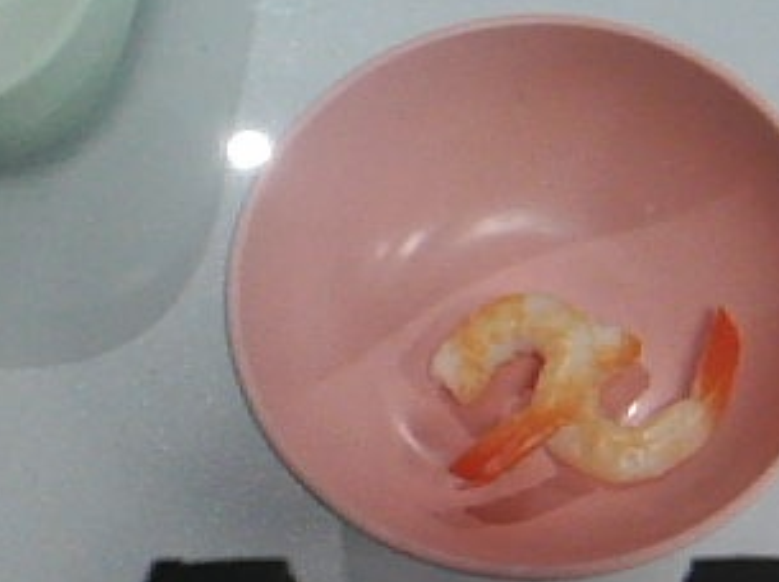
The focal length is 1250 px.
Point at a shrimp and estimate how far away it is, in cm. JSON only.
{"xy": [619, 453], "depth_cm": 29.6}
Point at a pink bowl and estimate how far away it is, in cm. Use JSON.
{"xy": [575, 159], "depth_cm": 31.8}
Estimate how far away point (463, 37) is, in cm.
29.7
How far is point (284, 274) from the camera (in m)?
0.290
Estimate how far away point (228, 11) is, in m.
0.378
